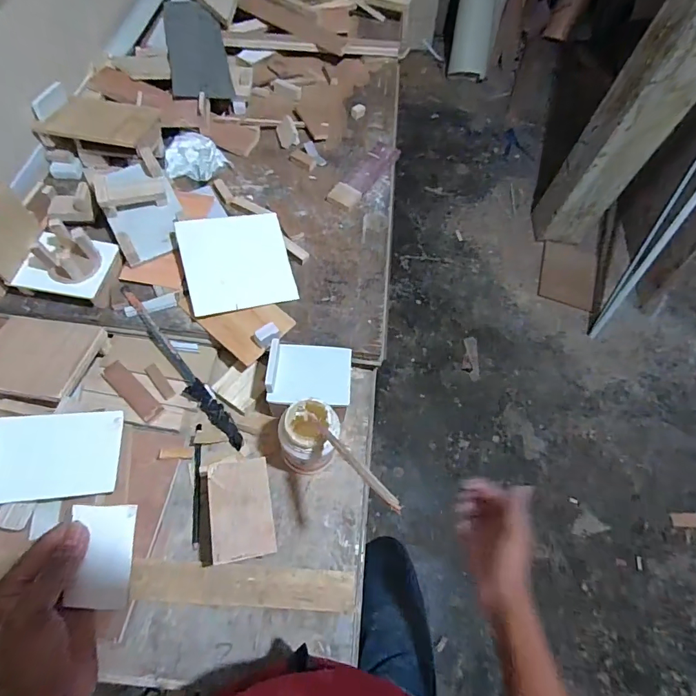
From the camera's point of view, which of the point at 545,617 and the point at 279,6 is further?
the point at 545,617

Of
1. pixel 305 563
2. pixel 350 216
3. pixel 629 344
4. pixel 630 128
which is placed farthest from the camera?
pixel 629 344

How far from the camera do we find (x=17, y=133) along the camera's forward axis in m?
0.679

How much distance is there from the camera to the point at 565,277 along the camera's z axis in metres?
1.890

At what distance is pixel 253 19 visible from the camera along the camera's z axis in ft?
3.278

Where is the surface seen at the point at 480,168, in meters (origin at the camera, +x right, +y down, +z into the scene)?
(0.689, -0.943, 2.215)

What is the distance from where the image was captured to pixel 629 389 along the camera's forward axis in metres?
1.657

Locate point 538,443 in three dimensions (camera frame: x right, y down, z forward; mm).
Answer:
(683, 345, 1530)

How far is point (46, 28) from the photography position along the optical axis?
755 millimetres

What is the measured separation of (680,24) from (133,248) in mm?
1686

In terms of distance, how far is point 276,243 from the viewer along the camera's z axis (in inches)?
27.18

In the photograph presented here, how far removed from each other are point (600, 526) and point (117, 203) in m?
1.644

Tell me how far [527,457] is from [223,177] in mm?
1338

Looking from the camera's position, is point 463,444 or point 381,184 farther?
point 463,444

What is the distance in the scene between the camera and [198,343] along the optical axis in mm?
660

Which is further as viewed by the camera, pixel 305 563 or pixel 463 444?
pixel 463 444

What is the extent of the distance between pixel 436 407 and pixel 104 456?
1203 millimetres

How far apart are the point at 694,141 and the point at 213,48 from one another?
1.785 m

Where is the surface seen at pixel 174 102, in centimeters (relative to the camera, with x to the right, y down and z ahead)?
(-33.8, -47.7, 80.0)

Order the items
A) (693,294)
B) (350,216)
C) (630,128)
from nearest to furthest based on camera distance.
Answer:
1. (350,216)
2. (630,128)
3. (693,294)

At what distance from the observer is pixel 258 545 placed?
49.2cm

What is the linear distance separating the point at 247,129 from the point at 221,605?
84.2cm

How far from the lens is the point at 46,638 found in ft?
0.867
